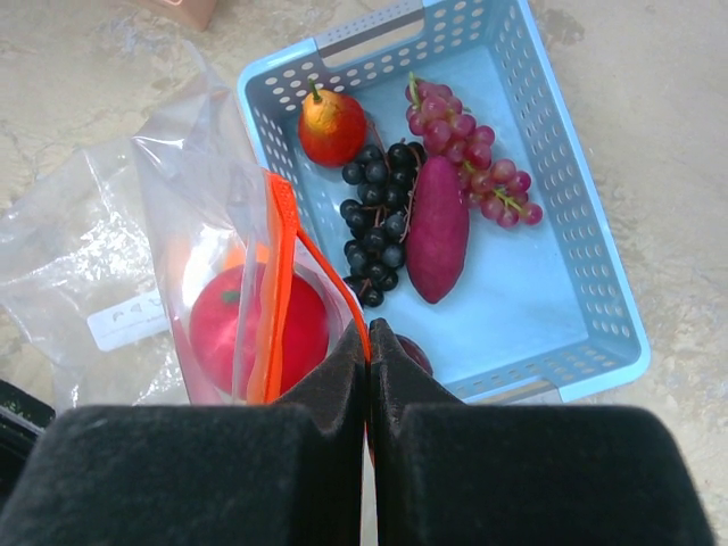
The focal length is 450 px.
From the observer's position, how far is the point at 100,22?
16.61 inches

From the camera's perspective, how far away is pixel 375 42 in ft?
1.11

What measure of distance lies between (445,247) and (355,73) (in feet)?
0.52

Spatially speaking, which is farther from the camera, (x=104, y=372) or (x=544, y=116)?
(x=104, y=372)

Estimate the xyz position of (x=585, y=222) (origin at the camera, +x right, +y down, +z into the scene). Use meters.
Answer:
(0.150, -0.040, 0.312)

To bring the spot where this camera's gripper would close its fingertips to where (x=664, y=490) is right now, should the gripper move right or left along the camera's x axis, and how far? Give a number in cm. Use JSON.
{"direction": "right", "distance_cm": 2.1}

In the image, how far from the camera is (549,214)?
1.209 feet

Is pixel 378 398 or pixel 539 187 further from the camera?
pixel 539 187

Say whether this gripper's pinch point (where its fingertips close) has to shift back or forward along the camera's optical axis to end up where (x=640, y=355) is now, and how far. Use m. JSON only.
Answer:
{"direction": "forward", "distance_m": 0.143}

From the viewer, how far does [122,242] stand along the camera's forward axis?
409 mm

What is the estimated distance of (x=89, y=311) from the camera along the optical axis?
415 mm

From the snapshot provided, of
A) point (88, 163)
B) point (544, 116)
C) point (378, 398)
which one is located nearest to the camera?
point (378, 398)

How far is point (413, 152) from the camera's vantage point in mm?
364

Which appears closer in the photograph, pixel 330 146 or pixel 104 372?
pixel 330 146

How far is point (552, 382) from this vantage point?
0.31 metres

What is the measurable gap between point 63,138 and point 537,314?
0.47 m

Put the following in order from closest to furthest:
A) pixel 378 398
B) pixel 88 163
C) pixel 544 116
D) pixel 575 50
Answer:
1. pixel 378 398
2. pixel 544 116
3. pixel 575 50
4. pixel 88 163

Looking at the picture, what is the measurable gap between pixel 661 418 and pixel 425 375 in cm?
37.4

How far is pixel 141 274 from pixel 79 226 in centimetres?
7.4

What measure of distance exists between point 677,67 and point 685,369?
0.824 feet

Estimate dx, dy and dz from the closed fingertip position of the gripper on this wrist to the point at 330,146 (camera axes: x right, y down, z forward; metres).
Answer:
(-0.031, -0.119, 0.198)

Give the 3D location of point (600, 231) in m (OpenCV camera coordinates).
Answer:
(0.153, -0.032, 0.296)

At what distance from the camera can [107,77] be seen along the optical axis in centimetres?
42.2

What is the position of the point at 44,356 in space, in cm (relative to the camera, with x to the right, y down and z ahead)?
(-32.1, 7.6, 43.3)

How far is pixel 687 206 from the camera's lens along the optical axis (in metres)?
0.37

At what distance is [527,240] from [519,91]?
119 mm

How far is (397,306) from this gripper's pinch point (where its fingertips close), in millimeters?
241
